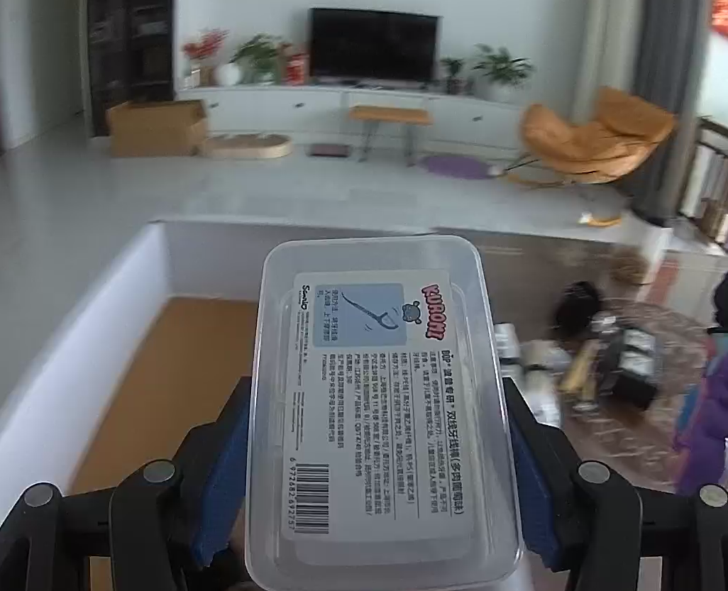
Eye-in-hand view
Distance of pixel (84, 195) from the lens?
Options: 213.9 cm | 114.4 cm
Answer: 213.9 cm
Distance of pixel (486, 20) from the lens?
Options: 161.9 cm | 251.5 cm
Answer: 251.5 cm
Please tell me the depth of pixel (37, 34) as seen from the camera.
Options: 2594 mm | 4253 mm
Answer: 2594 mm
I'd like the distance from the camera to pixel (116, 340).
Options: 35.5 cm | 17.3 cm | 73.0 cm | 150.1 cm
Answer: 35.5 cm
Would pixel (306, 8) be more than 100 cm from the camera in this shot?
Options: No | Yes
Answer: Yes
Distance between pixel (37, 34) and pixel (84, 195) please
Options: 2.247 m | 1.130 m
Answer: 2.247 m
